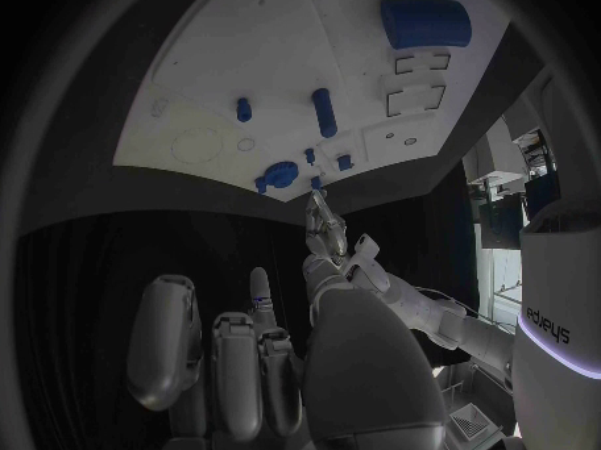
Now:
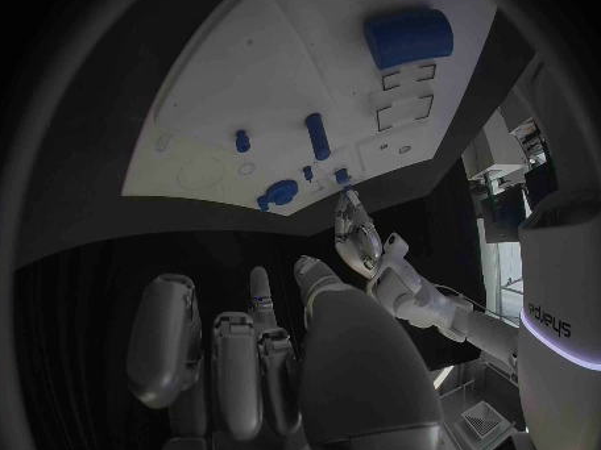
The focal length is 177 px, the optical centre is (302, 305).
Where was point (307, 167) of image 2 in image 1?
[309, 150]
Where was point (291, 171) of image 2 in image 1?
[293, 152]
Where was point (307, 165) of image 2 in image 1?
[310, 147]
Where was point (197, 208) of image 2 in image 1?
[191, 185]
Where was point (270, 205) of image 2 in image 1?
[268, 188]
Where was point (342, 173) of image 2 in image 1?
[345, 159]
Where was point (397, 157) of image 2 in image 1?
[402, 149]
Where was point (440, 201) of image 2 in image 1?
[439, 202]
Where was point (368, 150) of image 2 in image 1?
[373, 138]
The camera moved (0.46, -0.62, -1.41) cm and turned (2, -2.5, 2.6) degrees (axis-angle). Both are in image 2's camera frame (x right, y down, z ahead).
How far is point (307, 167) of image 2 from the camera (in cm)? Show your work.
Same point in image 1: (309, 150)
Lens distortion: too large to triangulate
Depth ≈ 25.6 cm
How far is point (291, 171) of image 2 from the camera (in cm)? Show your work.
Same point in image 1: (293, 152)
Lens distortion: too large to triangulate
Depth ≈ 25.8 cm
